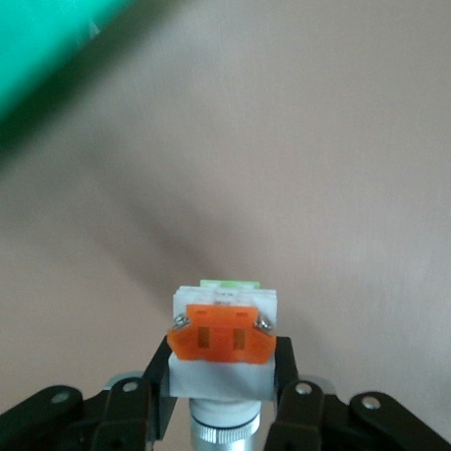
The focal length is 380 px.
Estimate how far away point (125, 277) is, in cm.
22.0
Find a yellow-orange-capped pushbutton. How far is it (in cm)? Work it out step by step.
Location: (220, 333)
Edges: (169, 331), (274, 336)
Span in pixels = √((274 - 169)² + (336 - 331)²) = 105 px
Physical span ≈ 3.5 cm
Depth = focal length · physical span / span in pixels = 380 · 3.5 / 105 = 12.7 cm
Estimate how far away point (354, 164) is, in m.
0.21
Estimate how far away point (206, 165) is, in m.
0.21
